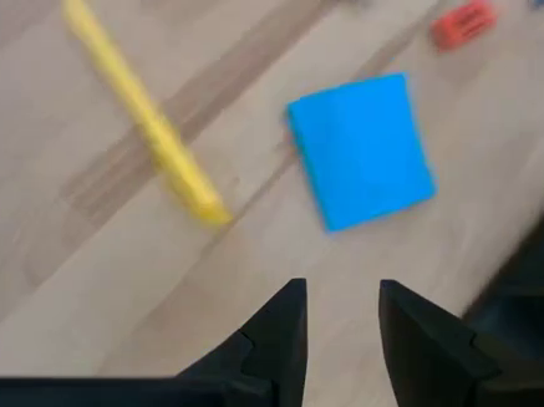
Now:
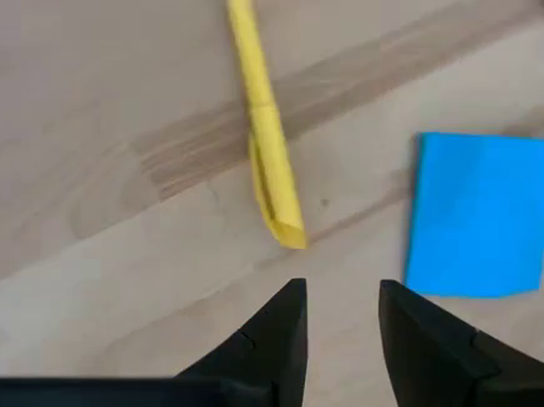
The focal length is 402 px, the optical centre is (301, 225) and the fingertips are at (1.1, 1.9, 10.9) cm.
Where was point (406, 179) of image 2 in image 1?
[292, 144]
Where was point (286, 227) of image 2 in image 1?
[212, 212]
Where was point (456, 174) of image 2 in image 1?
[326, 125]
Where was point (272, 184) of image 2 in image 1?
[187, 183]
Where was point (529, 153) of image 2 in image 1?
[373, 92]
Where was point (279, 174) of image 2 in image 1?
[190, 174]
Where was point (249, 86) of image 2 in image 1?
[142, 112]
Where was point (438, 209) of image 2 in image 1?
[327, 157]
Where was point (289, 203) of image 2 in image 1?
[207, 193]
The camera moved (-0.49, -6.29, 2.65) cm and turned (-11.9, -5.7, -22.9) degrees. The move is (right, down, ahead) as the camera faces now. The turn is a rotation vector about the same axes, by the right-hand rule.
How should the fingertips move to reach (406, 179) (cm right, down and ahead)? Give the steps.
In image 1: (292, 144)
Lens distortion: small
Corrected for the turn = (292, 144) rotated by (11.9, 5.7, 22.9) degrees = (384, 65)
Disparity in y = 65 − 179 = -114 px
Pixels from centre = 65 − 225 = -160 px
Depth = (focal length × move down − pixels from centre × move ahead) / disparity = (402 × (-6.29) − (-160) × 2.65) / (-114) = (-2528.58 − (-424)) / (-114) = -2104.58 / (-114) = 18.5 cm
Right of the camera = (x − centre x) × depth / focal length = (406 − 301) × 18.5 / 402 = 4.8 cm
Down from the camera = (y − centre y) × depth / focal length = (179 − 225) × 18.5 / 402 = -2.1 cm
Offset = (right, down, depth) − fingertips = (4.8, -2.1, 18.5) − (1.1, 1.9, 10.9) = (3.7, -4.0, 7.6) cm
Between the fingers? no
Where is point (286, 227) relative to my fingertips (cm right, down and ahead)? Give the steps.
In image 1: (212, 212)
Lens distortion: small
Corrected for the turn = (212, 212) rotated by (11.9, 5.7, 22.9) degrees = (279, 103)
Disparity in y = 103 − 227 = -124 px
Pixels from centre = 103 − 225 = -122 px
Depth = (focal length × move down − pixels from centre × move ahead) / disparity = (402 × (-6.29) − (-122) × 2.65) / (-124) = (-2528.58 − (-323.3)) / (-124) = -2205.28 / (-124) = 17.8 cm
Right of the camera = (x − centre x) × depth / focal length = (286 − 301) × 17.8 / 402 = -0.7 cm
Down from the camera = (y − centre y) × depth / focal length = (227 − 225) × 17.8 / 402 = 0.1 cm
Offset = (right, down, depth) − fingertips = (-0.7, 0.1, 17.8) − (1.1, 1.9, 10.9) = (-1.8, -1.8, 6.9) cm
Between the fingers? no
